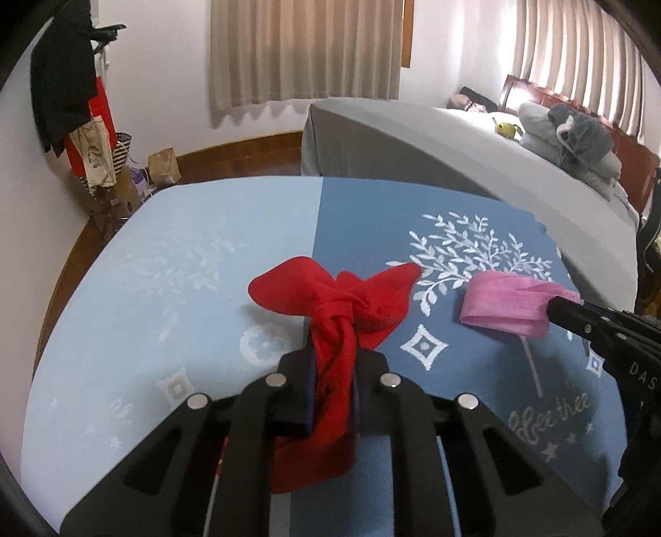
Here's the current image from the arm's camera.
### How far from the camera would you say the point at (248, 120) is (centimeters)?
159.5 cm or so.

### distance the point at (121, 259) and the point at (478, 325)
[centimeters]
It's about 35.0 cm.

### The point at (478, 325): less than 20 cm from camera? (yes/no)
yes

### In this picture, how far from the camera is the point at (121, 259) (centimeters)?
Close to 20.8 cm.

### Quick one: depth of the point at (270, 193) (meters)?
Its depth is about 0.288 m.

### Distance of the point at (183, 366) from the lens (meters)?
I'd say 0.139 m.

